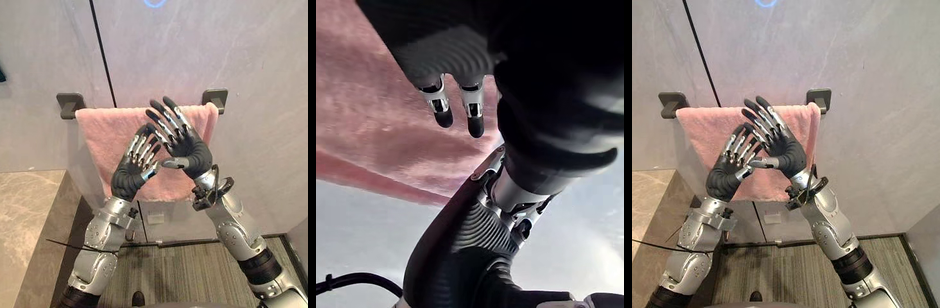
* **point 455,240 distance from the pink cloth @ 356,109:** 7.0 in
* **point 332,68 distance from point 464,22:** 6.9 in
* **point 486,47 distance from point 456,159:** 6.6 in
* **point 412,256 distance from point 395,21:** 3.9 in
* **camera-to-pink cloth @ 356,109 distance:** 8.2 in
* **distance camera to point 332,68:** 7.6 in
